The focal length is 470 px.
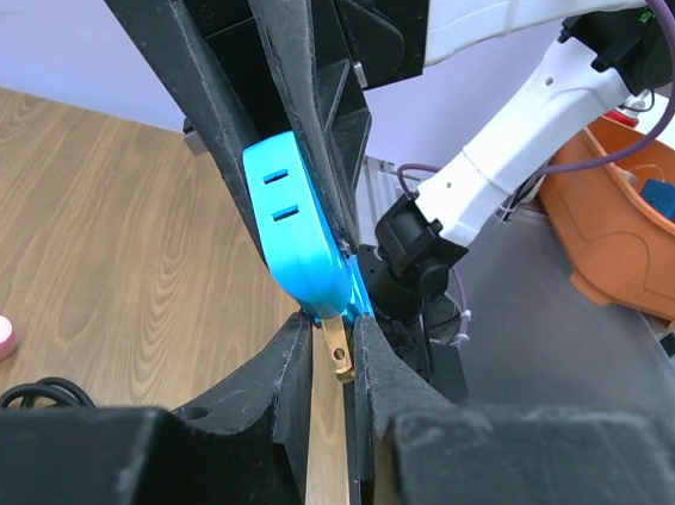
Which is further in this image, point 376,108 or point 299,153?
point 376,108

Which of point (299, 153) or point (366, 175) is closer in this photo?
point (299, 153)

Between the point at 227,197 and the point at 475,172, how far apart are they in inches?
13.03

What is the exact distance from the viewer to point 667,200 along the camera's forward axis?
73.8 centimetres

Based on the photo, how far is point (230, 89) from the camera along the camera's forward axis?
0.17m

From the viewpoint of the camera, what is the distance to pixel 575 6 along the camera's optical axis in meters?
0.31

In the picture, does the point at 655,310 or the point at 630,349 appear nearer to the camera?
the point at 630,349

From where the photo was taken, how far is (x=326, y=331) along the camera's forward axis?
0.448ft

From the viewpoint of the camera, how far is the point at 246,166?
134mm

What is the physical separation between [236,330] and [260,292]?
0.195ft

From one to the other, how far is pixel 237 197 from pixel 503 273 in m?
0.63

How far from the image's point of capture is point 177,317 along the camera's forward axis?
1.521ft

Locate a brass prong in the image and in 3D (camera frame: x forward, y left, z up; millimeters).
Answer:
(338, 345), at (135, 0, -27)

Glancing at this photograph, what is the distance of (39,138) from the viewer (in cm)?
58.1

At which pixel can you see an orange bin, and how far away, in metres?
(636, 229), 0.642 metres

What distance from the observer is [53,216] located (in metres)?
0.50

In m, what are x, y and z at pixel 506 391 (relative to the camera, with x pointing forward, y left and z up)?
(0.530, -0.197, -0.162)

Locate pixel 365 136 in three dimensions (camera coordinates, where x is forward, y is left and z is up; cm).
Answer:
(18.1, -1.1, 4.4)

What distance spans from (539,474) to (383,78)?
0.841 feet
